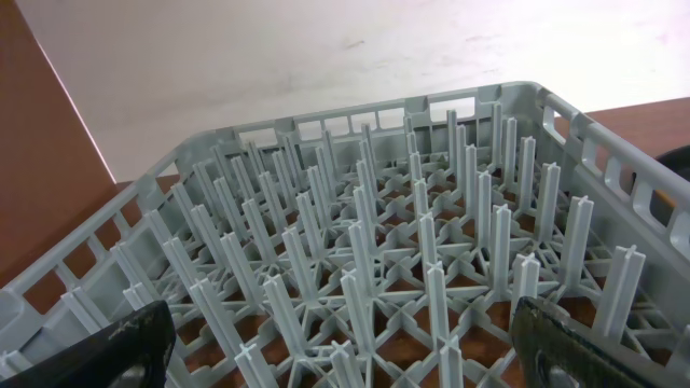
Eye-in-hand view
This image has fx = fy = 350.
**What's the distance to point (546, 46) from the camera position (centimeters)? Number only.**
52.8

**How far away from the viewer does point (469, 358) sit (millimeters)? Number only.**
250

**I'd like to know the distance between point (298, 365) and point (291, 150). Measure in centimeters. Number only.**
33.1

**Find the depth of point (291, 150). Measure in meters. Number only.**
0.522

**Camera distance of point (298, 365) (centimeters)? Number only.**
25.7

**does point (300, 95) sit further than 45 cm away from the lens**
yep

